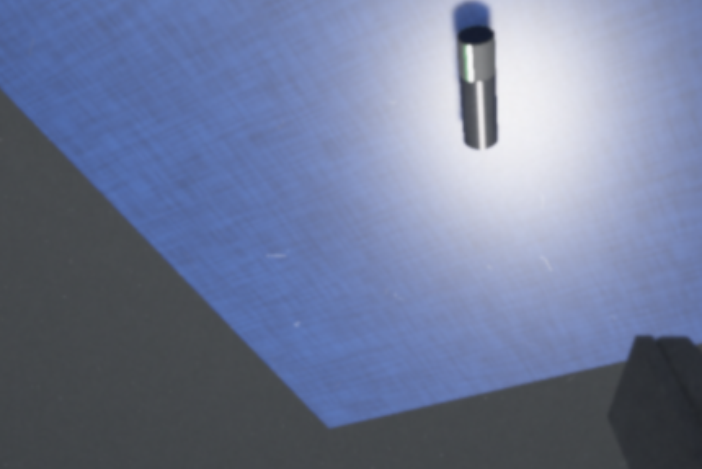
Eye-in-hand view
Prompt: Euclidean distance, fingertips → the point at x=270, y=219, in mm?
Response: 274 mm.

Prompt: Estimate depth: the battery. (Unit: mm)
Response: 295 mm.

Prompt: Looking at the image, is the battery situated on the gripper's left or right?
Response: Right.

